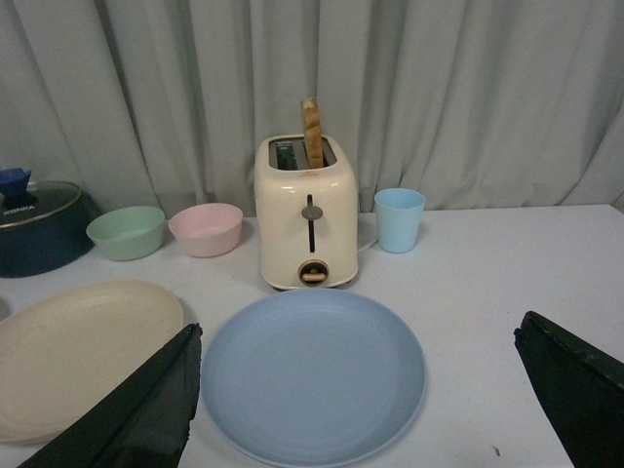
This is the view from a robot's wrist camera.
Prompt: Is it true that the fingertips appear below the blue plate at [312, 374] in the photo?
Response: no

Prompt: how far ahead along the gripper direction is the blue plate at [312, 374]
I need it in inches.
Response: 8.0 in

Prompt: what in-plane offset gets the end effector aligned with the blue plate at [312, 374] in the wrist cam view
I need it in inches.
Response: 0.3 in left, then 10.1 in down

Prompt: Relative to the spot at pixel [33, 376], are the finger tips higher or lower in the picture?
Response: higher

